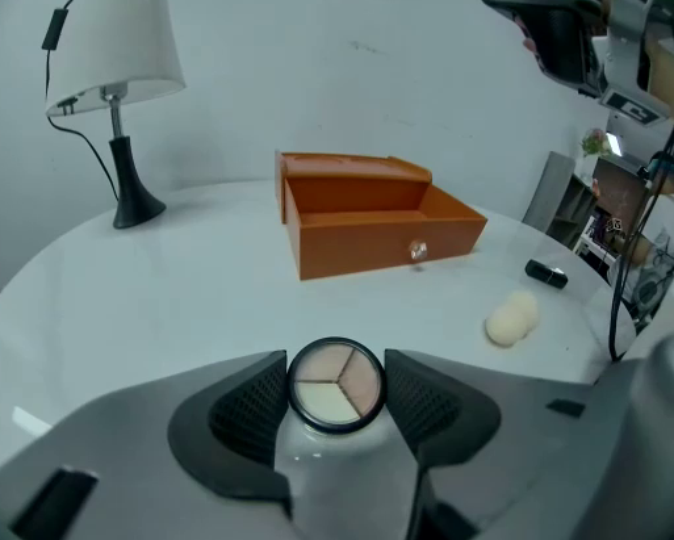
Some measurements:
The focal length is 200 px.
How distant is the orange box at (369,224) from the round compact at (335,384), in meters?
Approximately 0.122 m.
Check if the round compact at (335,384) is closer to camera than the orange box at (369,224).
yes
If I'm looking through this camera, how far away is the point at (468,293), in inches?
The camera is 7.4 in from the point at (468,293).
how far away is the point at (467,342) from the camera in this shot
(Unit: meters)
Somewhere near 0.144 m.
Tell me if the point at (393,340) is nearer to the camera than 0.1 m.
no
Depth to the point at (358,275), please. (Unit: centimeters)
Maybe 19.6 cm.
